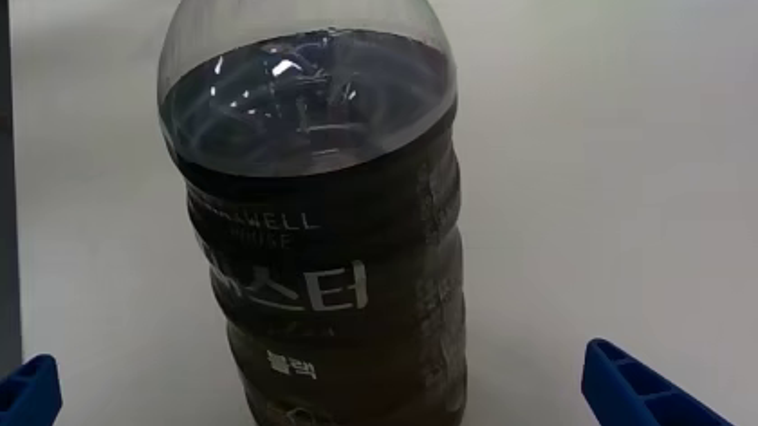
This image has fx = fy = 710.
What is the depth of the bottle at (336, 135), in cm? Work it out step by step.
Physical size ≈ 6.2 cm
Opposite edges: (166, 142), (449, 132)
Size in the image = sqrt((449 - 166)^2 + (142 - 132)^2) = 283 px
Depth = focal length * physical size / size in the image = 710 * 6.2 / 283 = 15.6 cm
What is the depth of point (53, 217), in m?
0.346
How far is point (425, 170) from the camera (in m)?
0.153
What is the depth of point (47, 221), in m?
0.344
